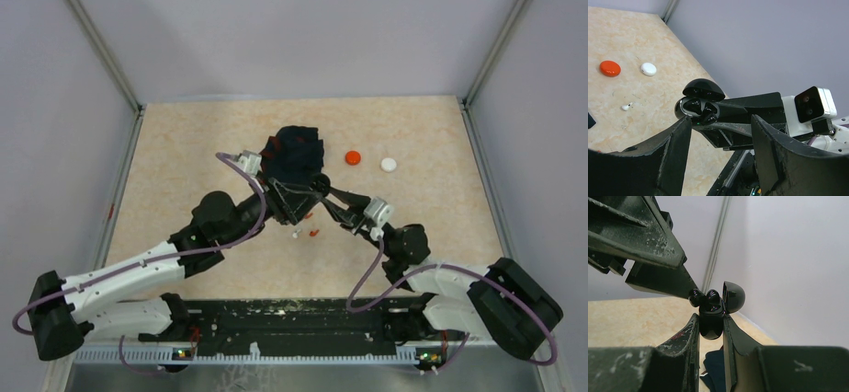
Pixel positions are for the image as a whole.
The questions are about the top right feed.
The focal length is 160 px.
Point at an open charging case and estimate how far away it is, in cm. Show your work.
Location: (699, 107)
Endpoints: (683, 95), (719, 110)
Apparent span = √((719 - 683)² + (110 - 95)²) = 39 px
True span ≈ 4.3 cm
Distance from the camera = focal length · true span / apparent span = 160 · 4.3 / 39 = 17.6 cm
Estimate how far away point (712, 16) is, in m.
0.714
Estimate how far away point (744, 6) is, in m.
0.640
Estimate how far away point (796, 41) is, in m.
0.596
